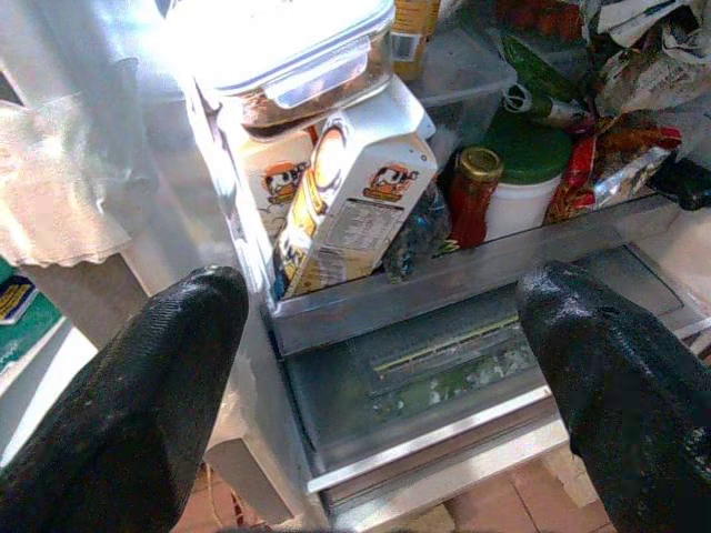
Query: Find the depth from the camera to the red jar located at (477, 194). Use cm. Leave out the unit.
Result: 39.2
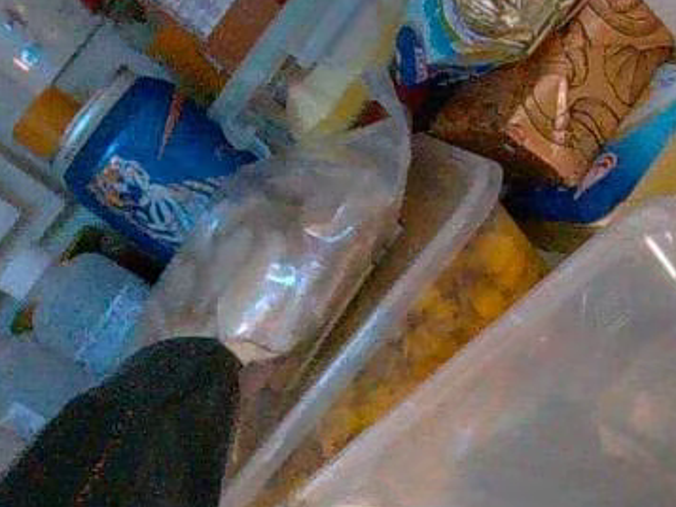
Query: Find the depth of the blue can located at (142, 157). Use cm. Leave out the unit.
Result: 35.4
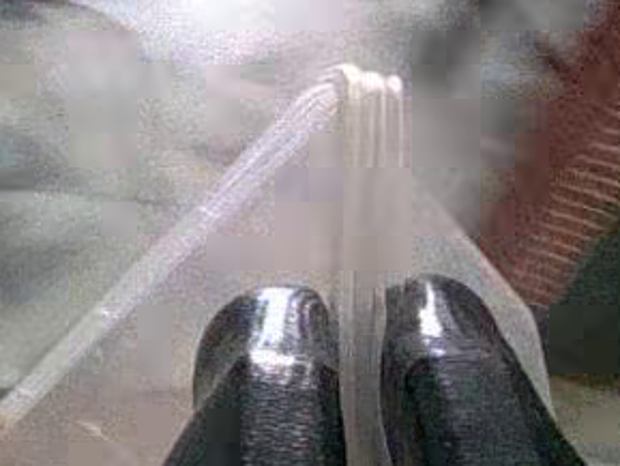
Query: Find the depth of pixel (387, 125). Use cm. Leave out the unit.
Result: 11.6
